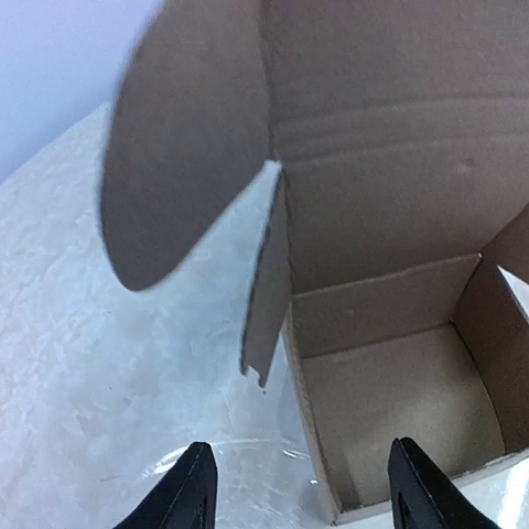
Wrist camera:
relative position of the brown cardboard box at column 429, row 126 wrt fingertips in gripper coords
(A) right by 3 cm / down by 8 cm / forward by 3 cm
(B) left by 3 cm / up by 8 cm / forward by 3 cm
(C) left by 3 cm / down by 8 cm / forward by 3 cm
(D) right by 3 cm / up by 8 cm / forward by 3 cm

(D)

